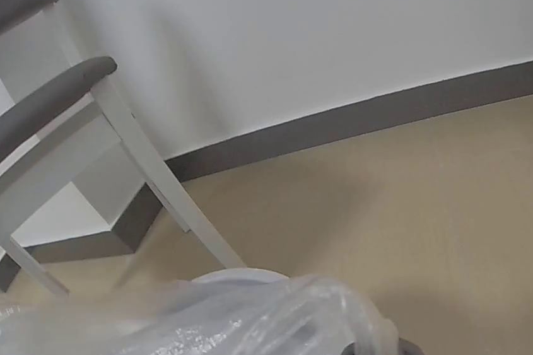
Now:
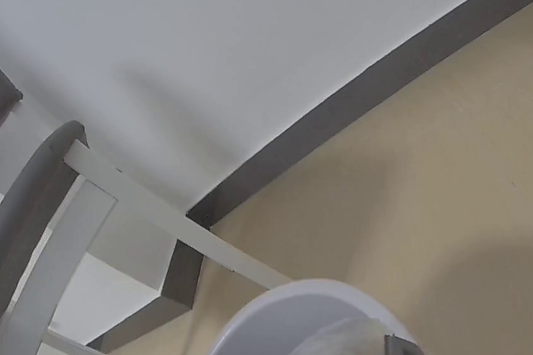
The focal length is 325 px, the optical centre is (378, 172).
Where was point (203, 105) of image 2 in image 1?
[216, 72]
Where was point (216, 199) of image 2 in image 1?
[194, 159]
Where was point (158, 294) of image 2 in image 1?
[108, 228]
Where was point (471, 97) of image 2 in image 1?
[455, 157]
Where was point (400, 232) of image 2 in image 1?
[351, 253]
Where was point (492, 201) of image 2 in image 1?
[439, 255]
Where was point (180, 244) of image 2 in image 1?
[146, 189]
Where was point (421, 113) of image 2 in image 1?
[407, 155]
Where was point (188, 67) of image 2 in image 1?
[217, 33]
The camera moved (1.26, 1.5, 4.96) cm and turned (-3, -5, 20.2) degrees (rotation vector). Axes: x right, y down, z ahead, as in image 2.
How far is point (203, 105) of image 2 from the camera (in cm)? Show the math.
Match in image 1: (216, 72)
Lens distortion: too large to triangulate
Depth by eye ~ 71.5 cm
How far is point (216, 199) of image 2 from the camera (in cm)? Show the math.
Match in image 1: (194, 159)
Lens distortion: too large to triangulate
Depth by eye ~ 88.6 cm
